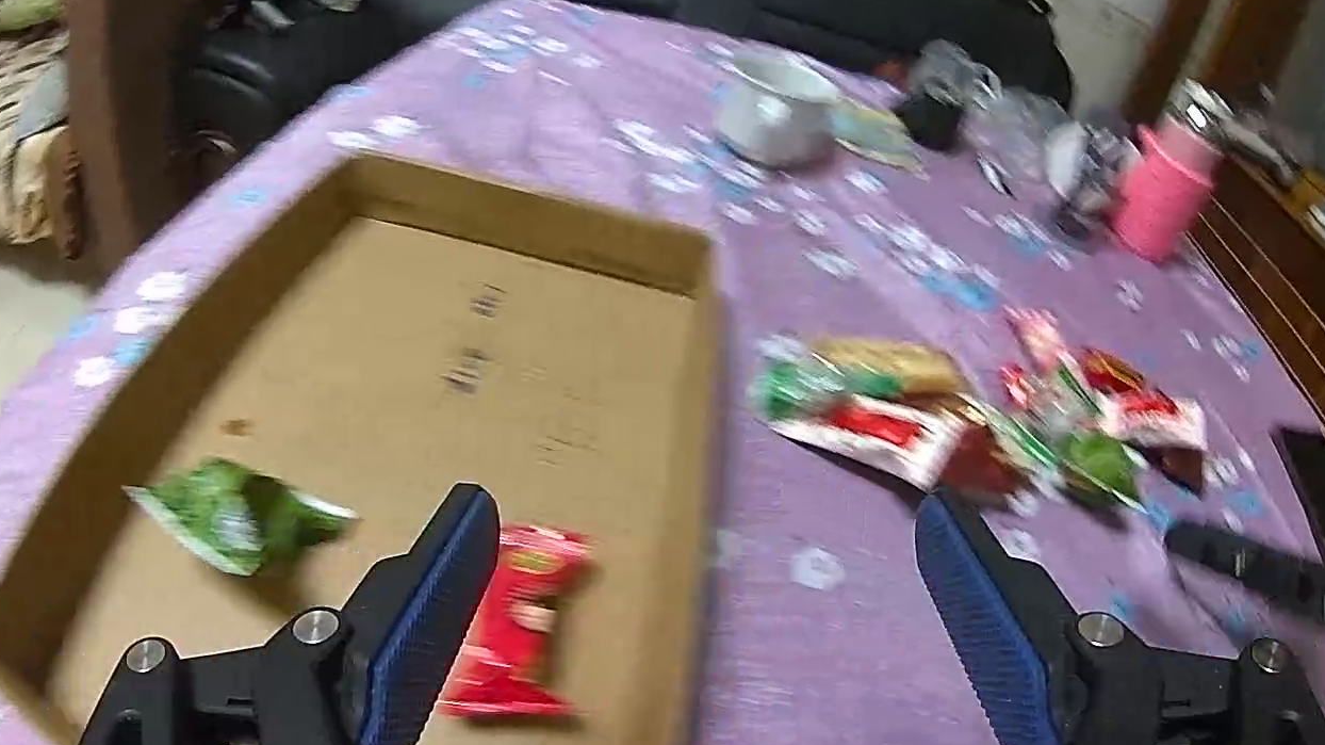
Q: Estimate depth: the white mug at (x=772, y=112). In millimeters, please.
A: The distance between the lens and the white mug at (x=772, y=112) is 432mm.
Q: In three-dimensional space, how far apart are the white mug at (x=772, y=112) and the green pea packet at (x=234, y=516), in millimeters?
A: The direct distance between the white mug at (x=772, y=112) and the green pea packet at (x=234, y=516) works out to 392mm.
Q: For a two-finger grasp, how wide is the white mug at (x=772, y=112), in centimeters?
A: The physical width of the white mug at (x=772, y=112) comes out to 8cm.
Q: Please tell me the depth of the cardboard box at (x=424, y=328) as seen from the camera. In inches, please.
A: The cardboard box at (x=424, y=328) has a depth from the camera of 11in.
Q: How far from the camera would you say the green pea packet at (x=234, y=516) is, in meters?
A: The depth of the green pea packet at (x=234, y=516) is 0.14m.
